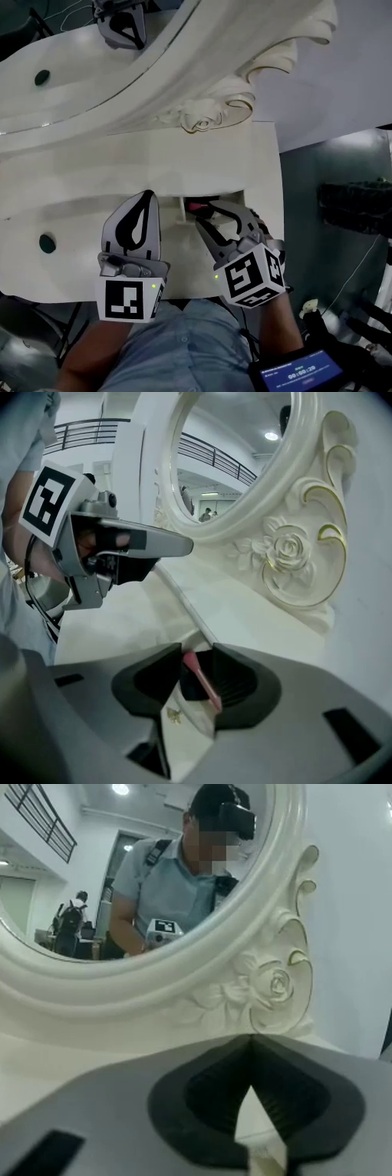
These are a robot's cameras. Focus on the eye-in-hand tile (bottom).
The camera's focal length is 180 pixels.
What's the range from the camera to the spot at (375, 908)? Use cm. 28.8
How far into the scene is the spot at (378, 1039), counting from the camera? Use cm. 40.0
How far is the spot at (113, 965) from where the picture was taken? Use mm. 177
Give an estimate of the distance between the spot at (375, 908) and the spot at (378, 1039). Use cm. 44.4
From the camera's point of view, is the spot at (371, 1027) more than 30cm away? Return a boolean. True
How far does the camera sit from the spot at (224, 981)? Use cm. 21.3
